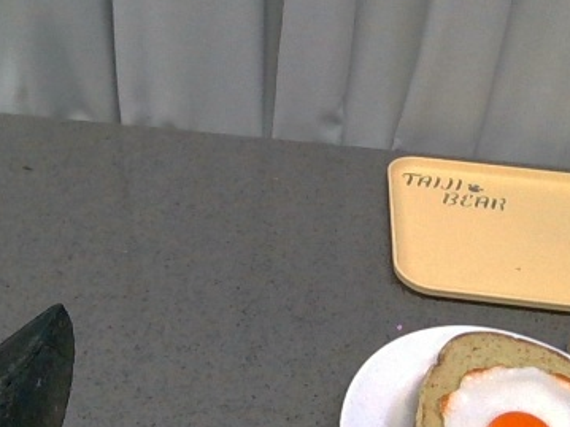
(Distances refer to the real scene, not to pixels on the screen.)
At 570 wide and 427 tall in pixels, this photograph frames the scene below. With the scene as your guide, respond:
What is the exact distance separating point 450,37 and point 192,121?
12.09 inches

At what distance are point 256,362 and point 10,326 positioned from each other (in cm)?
18.8

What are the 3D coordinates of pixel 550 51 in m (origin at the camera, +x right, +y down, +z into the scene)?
(0.283, -0.172, 0.676)

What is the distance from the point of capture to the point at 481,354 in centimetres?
39.3

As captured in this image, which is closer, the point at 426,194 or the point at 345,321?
the point at 345,321

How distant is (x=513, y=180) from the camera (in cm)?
71.2

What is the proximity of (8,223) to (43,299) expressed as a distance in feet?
0.400

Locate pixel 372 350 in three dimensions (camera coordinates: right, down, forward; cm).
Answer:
(6.6, 10.3, 47.9)

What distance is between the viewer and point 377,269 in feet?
1.854

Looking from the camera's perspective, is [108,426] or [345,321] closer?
[108,426]

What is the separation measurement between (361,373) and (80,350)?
0.203 metres

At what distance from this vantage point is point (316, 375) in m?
0.453

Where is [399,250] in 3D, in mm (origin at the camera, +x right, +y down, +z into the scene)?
(105, 34, 586)

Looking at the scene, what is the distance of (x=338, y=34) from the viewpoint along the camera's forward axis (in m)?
0.680

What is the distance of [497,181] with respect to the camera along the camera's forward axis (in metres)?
0.706

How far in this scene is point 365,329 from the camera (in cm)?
49.8

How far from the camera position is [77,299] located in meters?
0.503

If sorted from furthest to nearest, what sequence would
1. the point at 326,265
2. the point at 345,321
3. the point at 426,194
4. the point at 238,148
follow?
1. the point at 238,148
2. the point at 426,194
3. the point at 326,265
4. the point at 345,321

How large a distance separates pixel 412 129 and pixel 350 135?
72 millimetres

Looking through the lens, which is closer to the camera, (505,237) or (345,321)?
(345,321)

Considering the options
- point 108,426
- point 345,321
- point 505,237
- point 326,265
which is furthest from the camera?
point 505,237

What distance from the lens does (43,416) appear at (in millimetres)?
85

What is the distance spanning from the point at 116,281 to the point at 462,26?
0.432m
